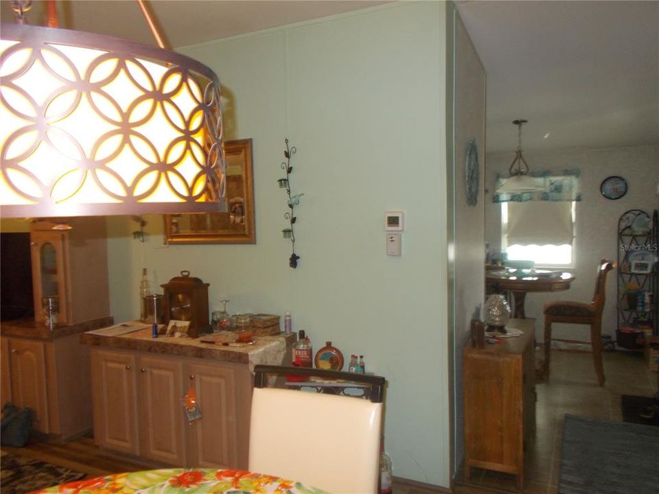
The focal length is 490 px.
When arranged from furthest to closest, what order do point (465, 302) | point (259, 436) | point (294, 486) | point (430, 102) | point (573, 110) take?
point (573, 110)
point (465, 302)
point (430, 102)
point (259, 436)
point (294, 486)

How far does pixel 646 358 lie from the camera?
207 inches

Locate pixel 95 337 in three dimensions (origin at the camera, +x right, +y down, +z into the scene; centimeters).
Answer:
(-139, 54, 289)

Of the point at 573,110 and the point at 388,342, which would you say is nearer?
the point at 388,342

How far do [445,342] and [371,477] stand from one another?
47.3 inches

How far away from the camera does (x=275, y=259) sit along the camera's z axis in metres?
2.94

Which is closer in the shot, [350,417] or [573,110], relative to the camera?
[350,417]

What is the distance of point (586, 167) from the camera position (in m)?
6.03

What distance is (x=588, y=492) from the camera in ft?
8.66

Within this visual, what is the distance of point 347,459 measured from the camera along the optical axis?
145 cm

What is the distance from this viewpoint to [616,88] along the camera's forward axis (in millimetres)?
3846

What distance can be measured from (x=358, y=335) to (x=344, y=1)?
1.76m

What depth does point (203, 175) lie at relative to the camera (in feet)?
2.39

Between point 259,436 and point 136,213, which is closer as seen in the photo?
point 136,213

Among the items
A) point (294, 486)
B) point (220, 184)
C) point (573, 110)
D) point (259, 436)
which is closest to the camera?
point (220, 184)

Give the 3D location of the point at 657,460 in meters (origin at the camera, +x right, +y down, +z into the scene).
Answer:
(2.04, 1.33, 3.02)

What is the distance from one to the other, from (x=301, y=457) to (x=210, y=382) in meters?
1.21

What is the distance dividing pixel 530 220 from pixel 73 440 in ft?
18.2

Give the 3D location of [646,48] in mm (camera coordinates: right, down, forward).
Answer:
(1991, -1249, 3055)

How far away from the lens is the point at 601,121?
15.7 ft

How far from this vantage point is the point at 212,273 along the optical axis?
317cm

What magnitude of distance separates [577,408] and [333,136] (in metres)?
2.94

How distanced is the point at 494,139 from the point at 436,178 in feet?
11.9
